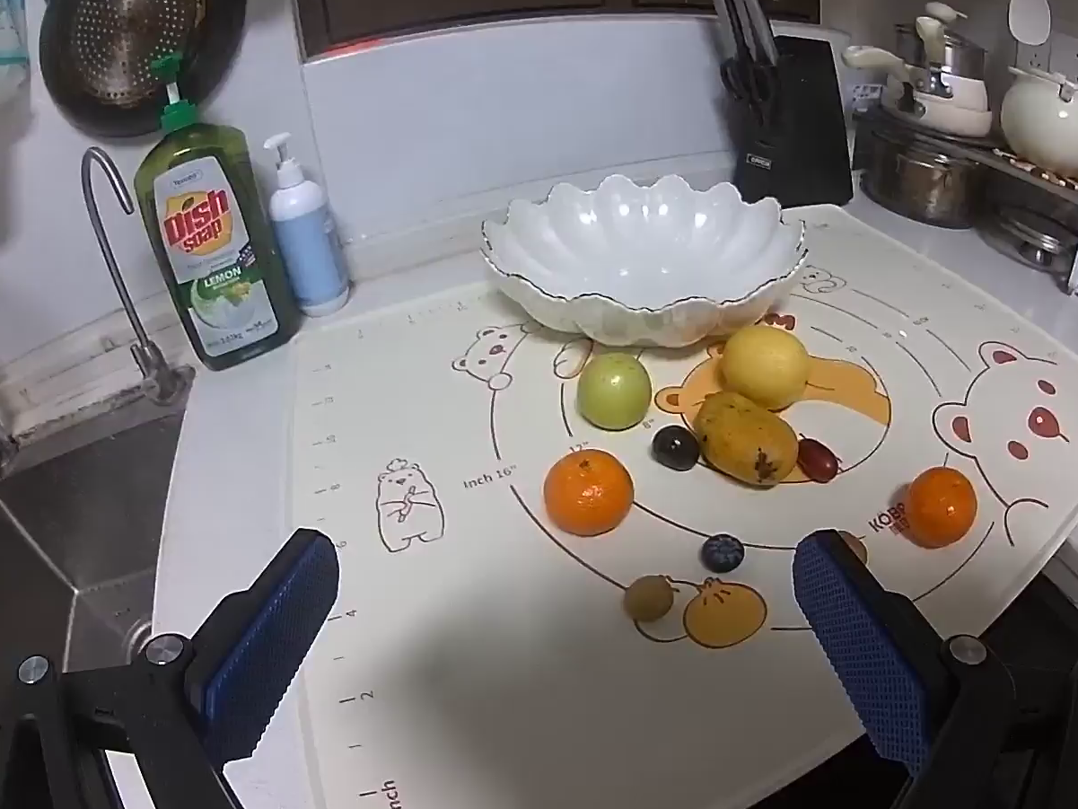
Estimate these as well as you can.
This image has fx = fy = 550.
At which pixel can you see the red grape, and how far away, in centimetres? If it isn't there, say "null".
(817, 460), 30.2 centimeters
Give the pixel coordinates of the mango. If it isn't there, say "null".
(748, 437)
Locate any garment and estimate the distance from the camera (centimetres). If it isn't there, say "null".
null
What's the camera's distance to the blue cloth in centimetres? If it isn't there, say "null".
null
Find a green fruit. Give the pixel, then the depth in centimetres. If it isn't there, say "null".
(615, 391), 34.0 centimeters
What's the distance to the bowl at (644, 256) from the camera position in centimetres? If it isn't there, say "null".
55.0 centimeters
